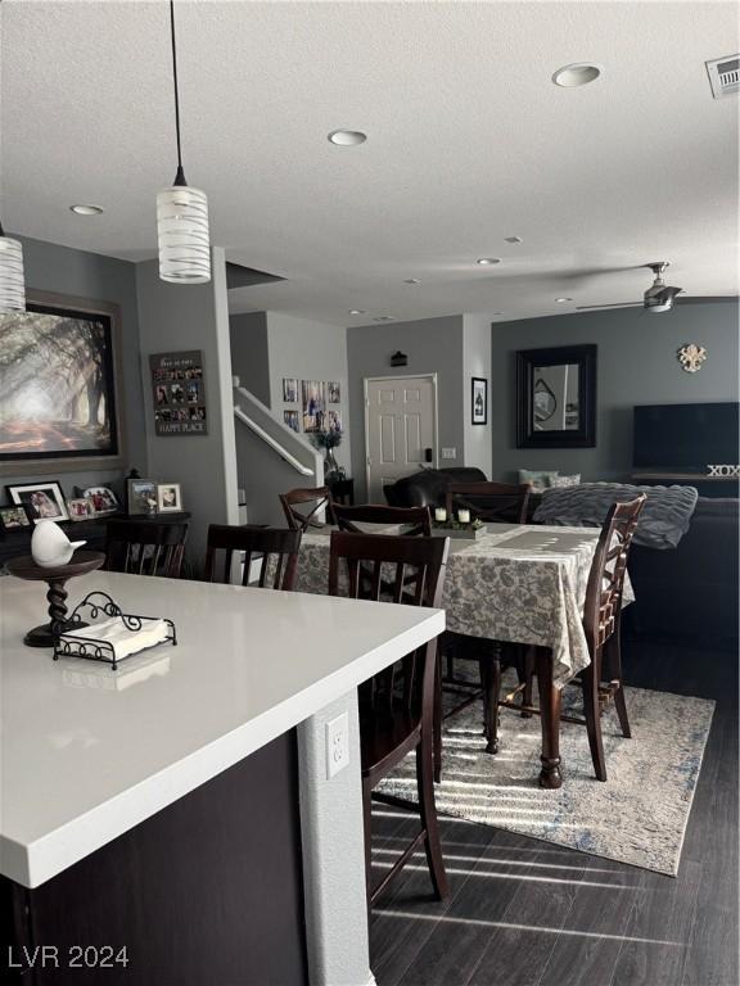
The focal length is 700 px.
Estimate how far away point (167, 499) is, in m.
5.04
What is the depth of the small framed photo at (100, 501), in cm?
482.4
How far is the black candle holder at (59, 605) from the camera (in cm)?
163.1
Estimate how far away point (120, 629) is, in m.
1.53
